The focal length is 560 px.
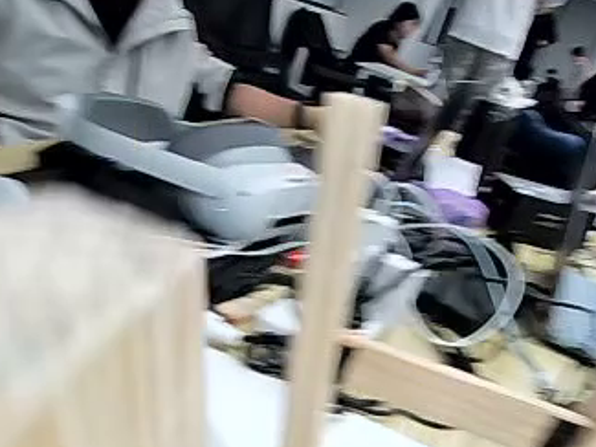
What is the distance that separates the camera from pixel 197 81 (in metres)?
1.23

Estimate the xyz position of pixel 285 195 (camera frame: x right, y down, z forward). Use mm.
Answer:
(-12, -27, 587)

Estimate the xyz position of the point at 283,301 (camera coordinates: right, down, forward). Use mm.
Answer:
(-14, 73, 518)

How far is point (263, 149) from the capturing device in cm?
60.4

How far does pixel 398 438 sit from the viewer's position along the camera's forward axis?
401 mm

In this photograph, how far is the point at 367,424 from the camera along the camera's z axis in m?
0.41

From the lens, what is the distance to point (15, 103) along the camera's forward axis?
100.3 cm

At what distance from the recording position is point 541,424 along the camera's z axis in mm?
216

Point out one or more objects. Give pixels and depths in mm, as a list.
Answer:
- crossbar (461, 389): 220 mm

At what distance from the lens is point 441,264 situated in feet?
2.17

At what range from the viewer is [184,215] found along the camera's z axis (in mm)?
598

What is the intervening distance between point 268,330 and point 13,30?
2.446 ft

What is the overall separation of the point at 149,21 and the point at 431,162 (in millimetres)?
559

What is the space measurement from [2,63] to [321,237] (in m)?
0.94
